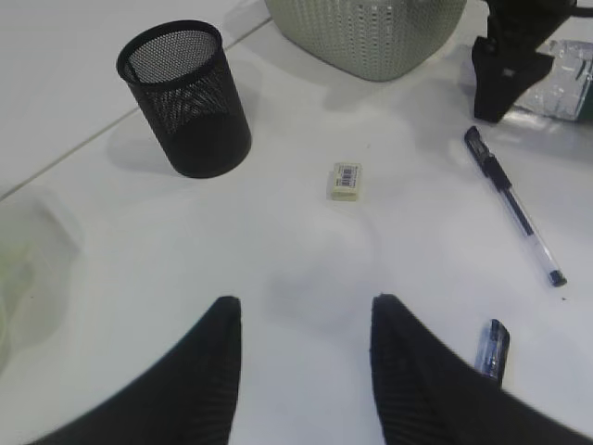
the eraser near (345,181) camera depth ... 36.9 cm.
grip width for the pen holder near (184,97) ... 7.8 cm.
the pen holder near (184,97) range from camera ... 34.3 cm.
